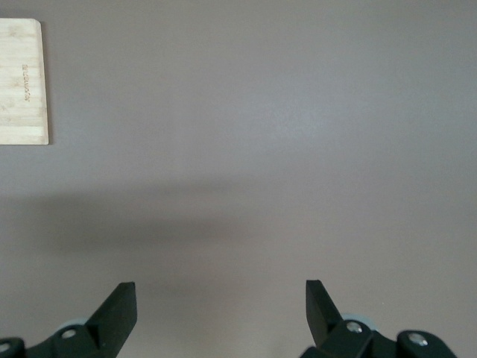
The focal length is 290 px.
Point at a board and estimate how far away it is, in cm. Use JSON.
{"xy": [24, 117], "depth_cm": 57.4}
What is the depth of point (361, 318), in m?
0.622
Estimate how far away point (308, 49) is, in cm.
56.1
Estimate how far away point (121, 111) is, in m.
0.581
